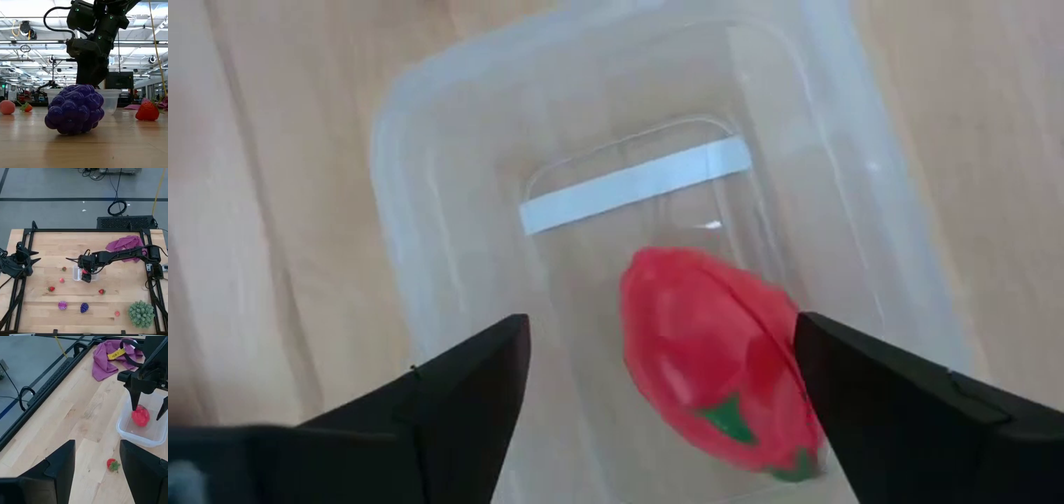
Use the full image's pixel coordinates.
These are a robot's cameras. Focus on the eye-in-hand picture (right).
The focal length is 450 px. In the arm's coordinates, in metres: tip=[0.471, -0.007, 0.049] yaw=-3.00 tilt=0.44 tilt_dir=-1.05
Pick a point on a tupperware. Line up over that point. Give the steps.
Tupperware: pixel (434, 182)
Where the gripper would land: (663, 326)
Gap right in the image ≈ -0.088 m
Gap up in the image ≈ 0.048 m
Image right, in the arm's axes = (cos(yaw), sin(yaw)) = (cos(-3.00), sin(-3.00)) = (-0.990, -0.141)
Image up, in the arm's axes = (-sin(yaw), cos(yaw)) = (0.141, -0.990)
Move = gap right * image right + gap up * image up = -0.088 * (-0.990, -0.141) + 0.048 * (0.141, -0.990) = (0.094, -0.035) m
New position = tip + move = (0.471, -0.007) + (0.094, -0.035) = (0.565, -0.042) m
Length of the move = sqrt(0.094^2 + (-0.035)^2) = 0.100 m
Already lined up (within 0.02 m)? 0.100 >= 0.02, so no
